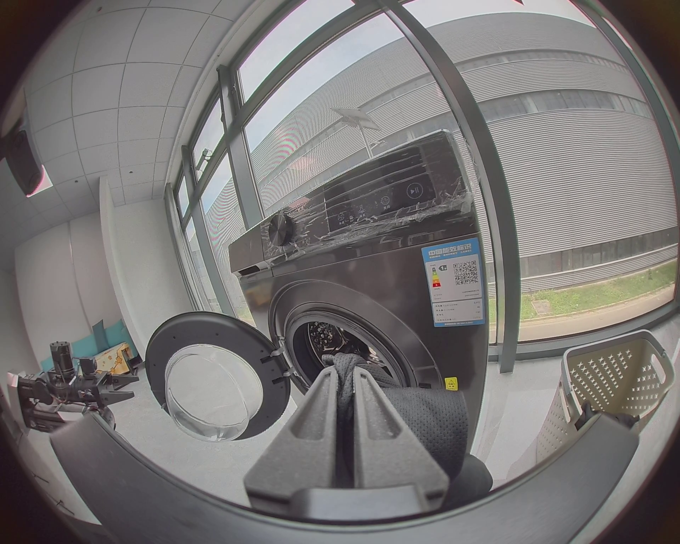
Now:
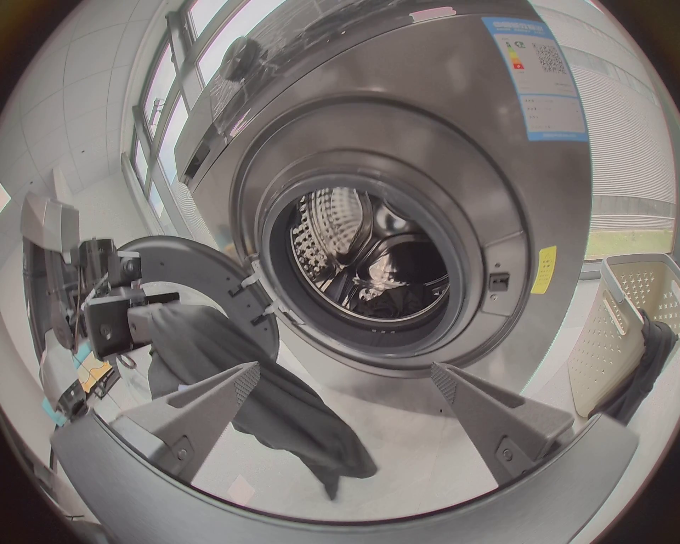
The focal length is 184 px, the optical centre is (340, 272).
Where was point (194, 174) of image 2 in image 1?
[246, 274]
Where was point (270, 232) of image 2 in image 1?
[294, 331]
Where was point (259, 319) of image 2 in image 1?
[278, 380]
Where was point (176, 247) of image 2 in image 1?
[228, 324]
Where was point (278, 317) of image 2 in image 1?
[292, 379]
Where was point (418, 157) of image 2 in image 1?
[376, 322]
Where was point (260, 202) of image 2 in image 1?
[290, 312]
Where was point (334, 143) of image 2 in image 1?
[334, 303]
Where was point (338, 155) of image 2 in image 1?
[336, 309]
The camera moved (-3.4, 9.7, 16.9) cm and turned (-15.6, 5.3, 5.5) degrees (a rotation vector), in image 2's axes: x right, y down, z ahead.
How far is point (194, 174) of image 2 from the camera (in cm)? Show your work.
Match in image 1: (246, 274)
Lens distortion: too large to triangulate
Depth: about 26.4 cm
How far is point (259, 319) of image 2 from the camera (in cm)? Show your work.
Match in image 1: (278, 380)
Lens distortion: too large to triangulate
Depth: about 35.5 cm
